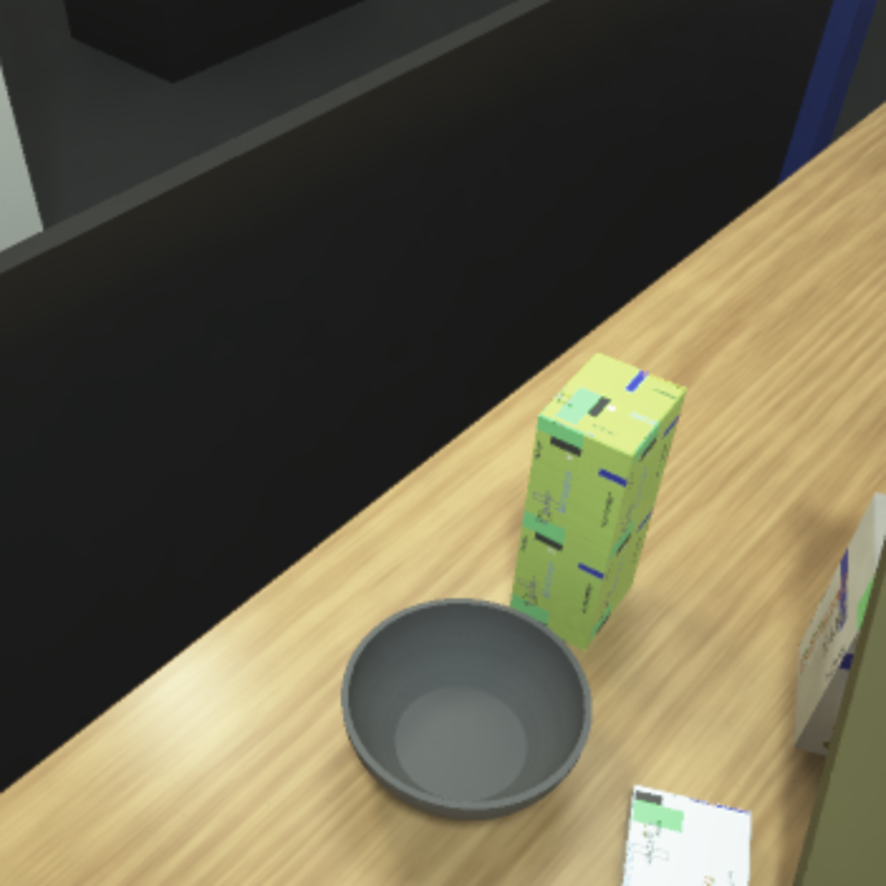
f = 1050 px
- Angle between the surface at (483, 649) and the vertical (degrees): 34°
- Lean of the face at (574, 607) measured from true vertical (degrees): 0°
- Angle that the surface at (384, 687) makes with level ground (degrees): 53°
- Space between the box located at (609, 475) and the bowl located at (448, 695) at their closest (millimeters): 29 mm
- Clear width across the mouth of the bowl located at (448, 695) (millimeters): 109 mm
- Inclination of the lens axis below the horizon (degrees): 42°
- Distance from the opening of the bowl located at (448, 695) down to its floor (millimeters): 41 mm
